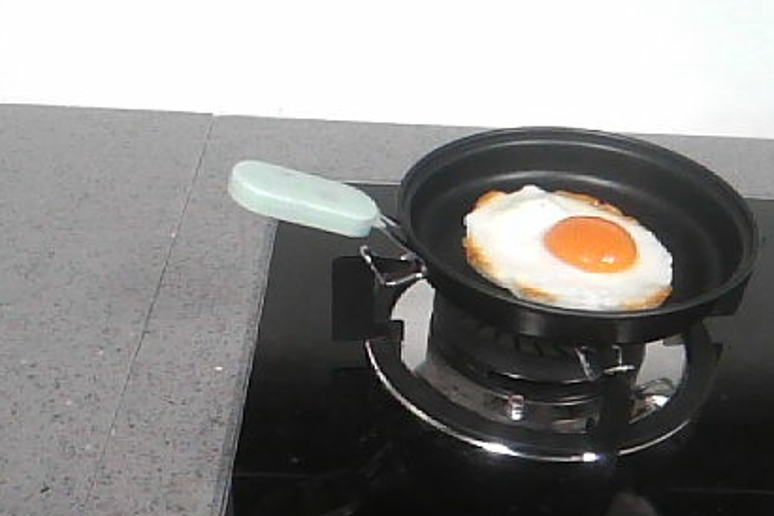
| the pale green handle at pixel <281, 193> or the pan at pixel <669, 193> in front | the pale green handle |
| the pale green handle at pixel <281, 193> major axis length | 6.4 centimeters |
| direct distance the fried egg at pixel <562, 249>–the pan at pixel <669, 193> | 8.4 centimeters |
